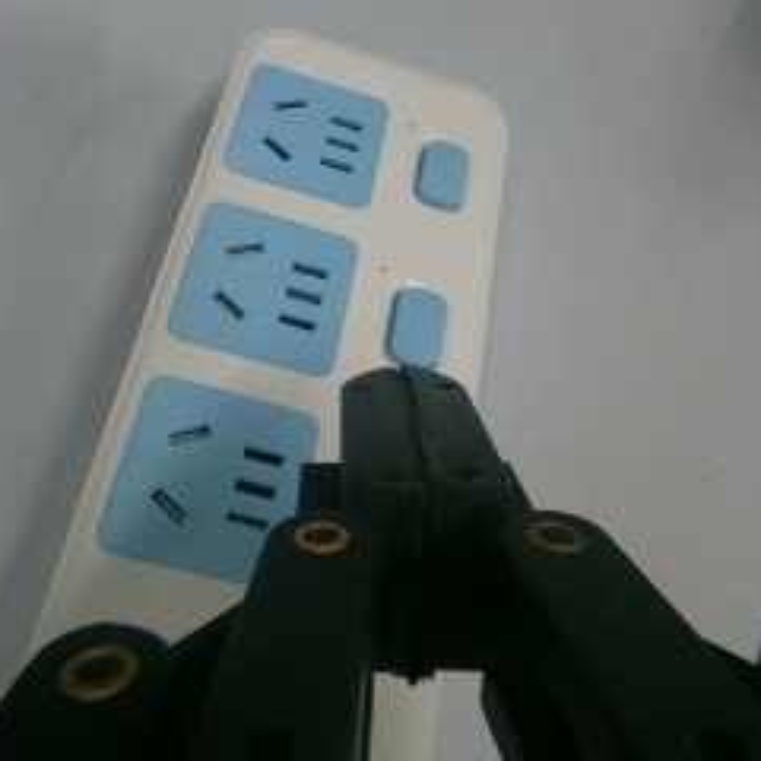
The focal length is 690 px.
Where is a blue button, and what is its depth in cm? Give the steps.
Location: (416, 325)
Edges: (391, 328), (445, 328)
Size in the image = 445 - 391 = 54 px
Physical size ≈ 1.2 cm
Distance = focal length × physical size / size in the image = 690 × 1.2 / 54 = 15.3 cm
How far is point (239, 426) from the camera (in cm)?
13.3
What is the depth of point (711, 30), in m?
0.25
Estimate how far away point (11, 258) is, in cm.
16.8
